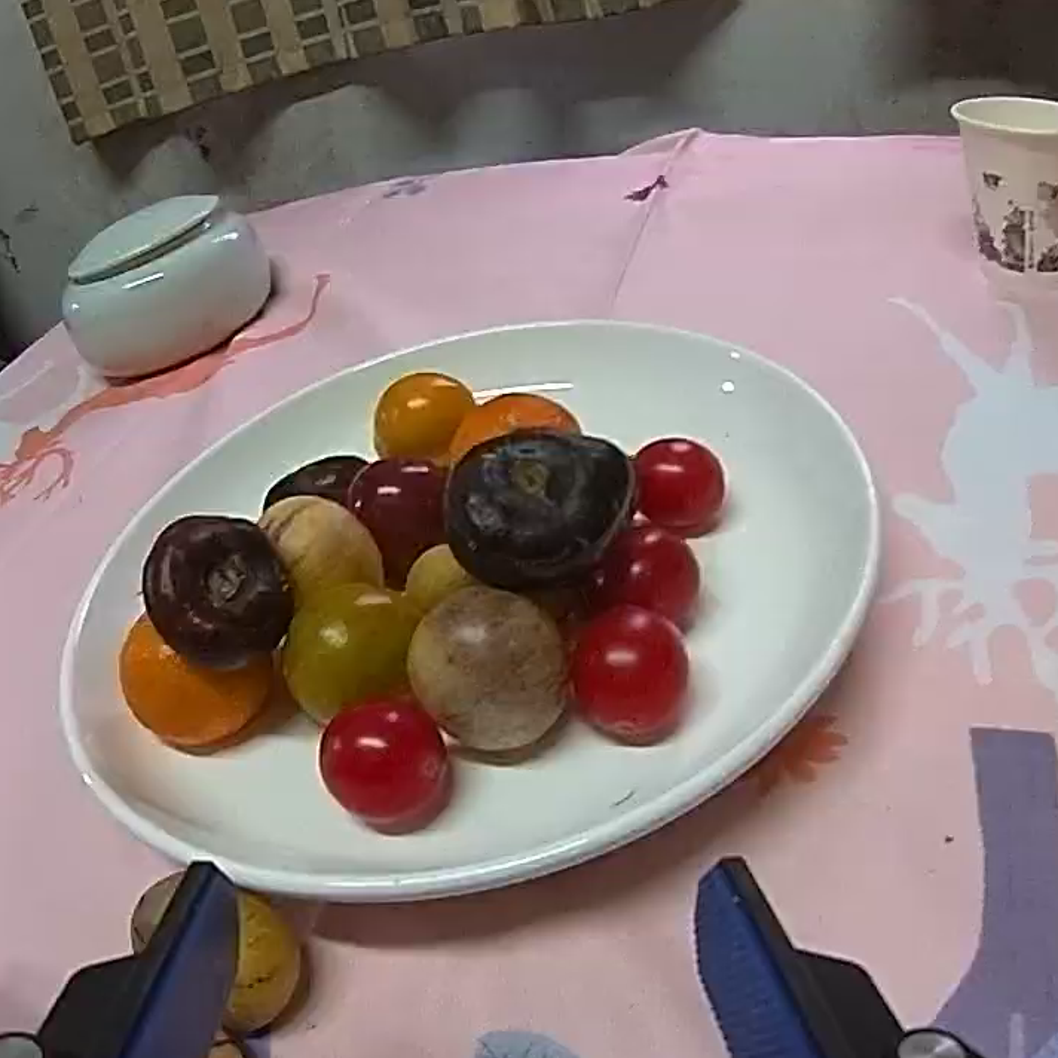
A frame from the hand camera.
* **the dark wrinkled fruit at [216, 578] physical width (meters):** 0.039
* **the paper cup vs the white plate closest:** white plate
